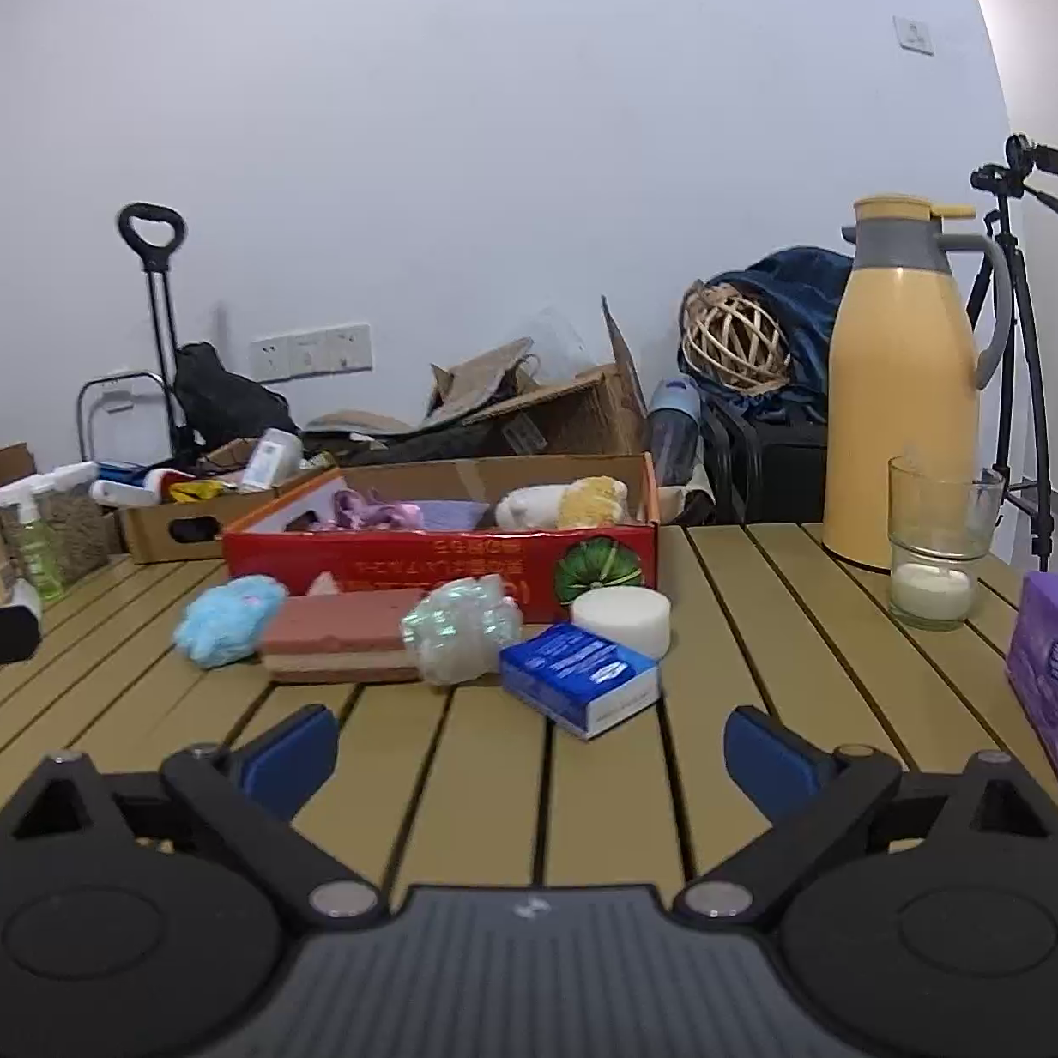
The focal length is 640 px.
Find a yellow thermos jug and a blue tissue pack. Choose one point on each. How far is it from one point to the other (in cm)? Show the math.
Yellow thermos jug: pixel (906, 374), depth: about 41.2 cm
Blue tissue pack: pixel (577, 676), depth: about 31.9 cm
Gap in the image plane: about 32.9 cm
Depth gap = 41.2 - 31.9 = 9.3 cm
Distance = sqrt(gap in the image plane^2 + depth gap^2) = sqrt(32.9^2 + 9.3^2) = 34.2 cm
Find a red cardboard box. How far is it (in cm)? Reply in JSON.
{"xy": [257, 544], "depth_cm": 44.8}
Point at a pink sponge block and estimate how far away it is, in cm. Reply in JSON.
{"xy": [339, 637], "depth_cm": 36.7}
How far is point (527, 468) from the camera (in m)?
0.626
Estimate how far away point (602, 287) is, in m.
1.064
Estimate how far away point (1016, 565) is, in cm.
114.0
